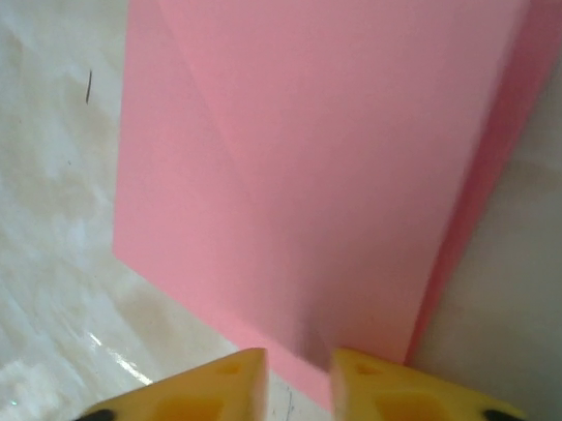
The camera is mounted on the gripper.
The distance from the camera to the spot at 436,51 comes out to 66 millimeters.
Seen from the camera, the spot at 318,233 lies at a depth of 88 millimeters.
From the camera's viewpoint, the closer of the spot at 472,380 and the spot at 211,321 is the spot at 472,380.
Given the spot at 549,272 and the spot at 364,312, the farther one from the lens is the spot at 364,312.
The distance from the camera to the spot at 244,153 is 95 millimeters.
